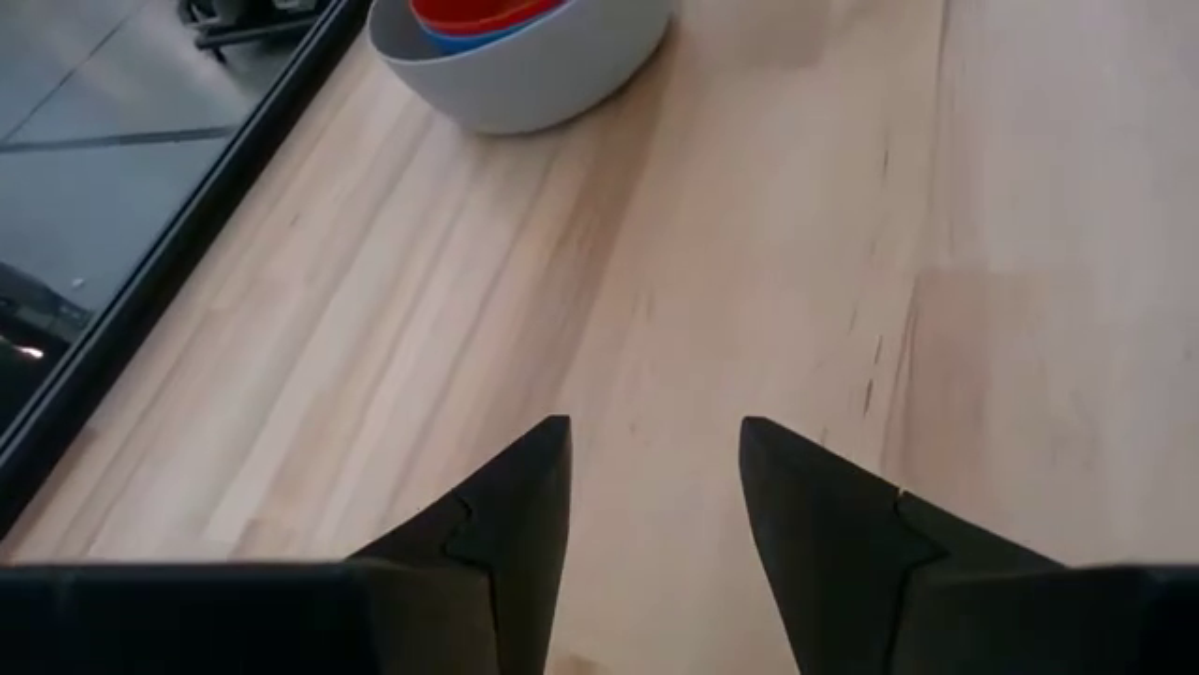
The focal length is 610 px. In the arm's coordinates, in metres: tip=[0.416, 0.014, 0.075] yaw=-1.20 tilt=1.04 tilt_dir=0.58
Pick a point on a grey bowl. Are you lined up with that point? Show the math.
Grey bowl: at (525, 68)
Where the gripper would land if it went straight down: (736, 576)
Error right in the picture ~ -0.055 m
Error up in the picture ~ 0.206 m
Picture right, in the arm's axes = (cos(yaw), sin(yaw)) = (cos(-1.20), sin(-1.20)) = (0.362, -0.932)
Picture up, in the arm's axes = (-sin(yaw), cos(yaw)) = (0.932, 0.362)
Move = error right * picture right + error up * picture up = -0.055 * (0.362, -0.932) + 0.206 * (0.932, 0.362) = (0.172, 0.126) m
Target = tip + move = (0.416, 0.014) + (0.172, 0.126) = (0.588, 0.140) m
Distance to move = sqrt(0.172**2 + 0.126**2) = 0.213 m
Lined up (within 0.02 m)? 0.213 >= 0.02, so no
